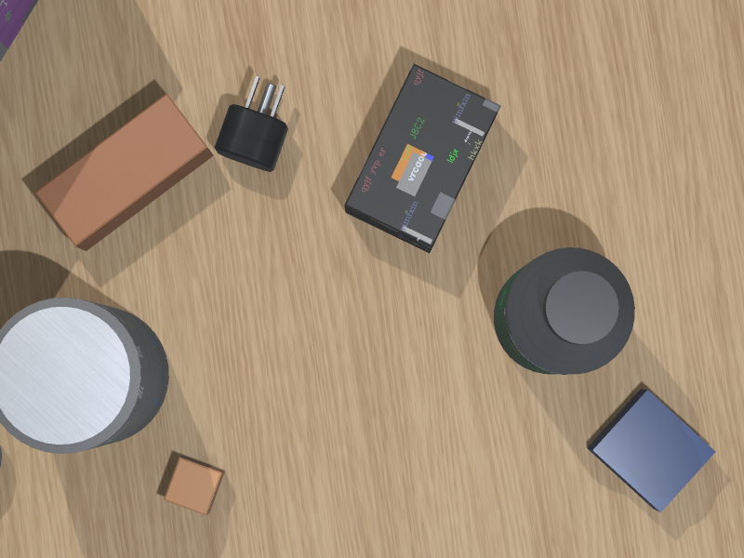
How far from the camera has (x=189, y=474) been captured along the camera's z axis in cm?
91.3

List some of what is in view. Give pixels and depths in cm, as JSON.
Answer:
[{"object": "block", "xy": [651, 449], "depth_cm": 91.0}]

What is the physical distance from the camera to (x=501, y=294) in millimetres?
906

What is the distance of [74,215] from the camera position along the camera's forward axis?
2.968 feet

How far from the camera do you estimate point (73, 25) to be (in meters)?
0.945

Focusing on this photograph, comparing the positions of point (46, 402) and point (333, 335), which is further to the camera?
point (333, 335)

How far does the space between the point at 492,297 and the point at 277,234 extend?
0.108 metres

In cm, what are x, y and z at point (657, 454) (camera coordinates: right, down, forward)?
(13.4, 8.2, 91.0)

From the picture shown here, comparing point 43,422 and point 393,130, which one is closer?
point 43,422

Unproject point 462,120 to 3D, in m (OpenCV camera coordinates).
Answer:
(0.042, -0.074, 0.899)

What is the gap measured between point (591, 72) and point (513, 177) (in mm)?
64

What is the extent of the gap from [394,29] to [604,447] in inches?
8.92

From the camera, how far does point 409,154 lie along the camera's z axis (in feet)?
2.946

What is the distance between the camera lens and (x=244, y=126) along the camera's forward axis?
0.910 m

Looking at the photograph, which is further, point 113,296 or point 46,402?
point 113,296

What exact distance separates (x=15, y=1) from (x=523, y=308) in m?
0.284

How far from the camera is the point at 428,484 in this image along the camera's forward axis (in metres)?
0.934

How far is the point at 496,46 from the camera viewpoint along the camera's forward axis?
94.5 cm
